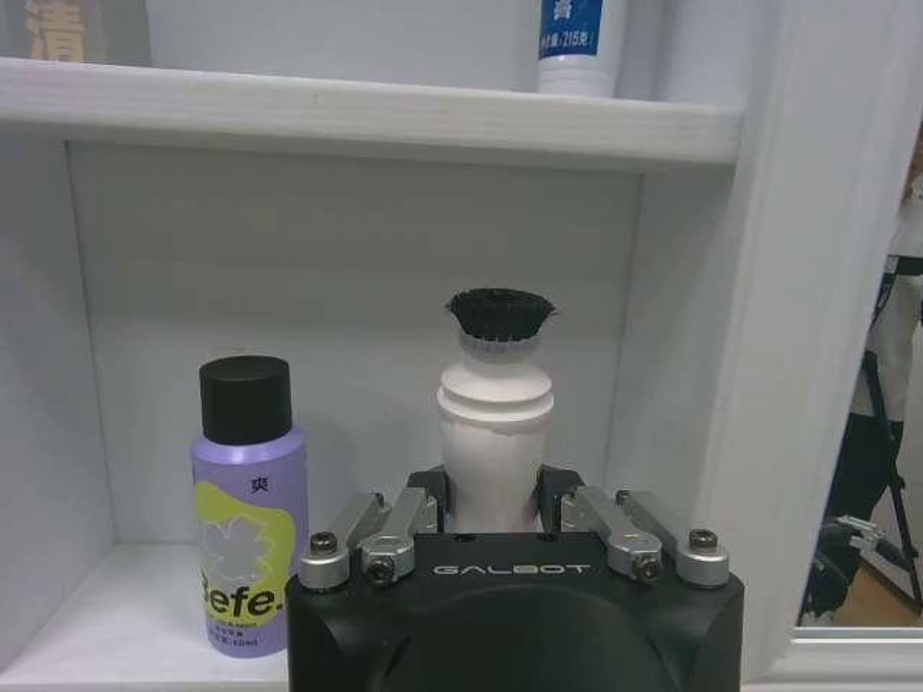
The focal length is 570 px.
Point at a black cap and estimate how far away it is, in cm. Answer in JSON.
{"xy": [245, 388], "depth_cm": 21.4}
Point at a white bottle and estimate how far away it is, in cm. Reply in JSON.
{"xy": [581, 36], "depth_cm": 22.5}
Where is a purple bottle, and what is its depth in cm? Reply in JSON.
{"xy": [248, 453], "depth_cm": 21.7}
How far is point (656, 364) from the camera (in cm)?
24.3
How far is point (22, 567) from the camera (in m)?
0.232
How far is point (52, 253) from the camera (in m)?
0.245
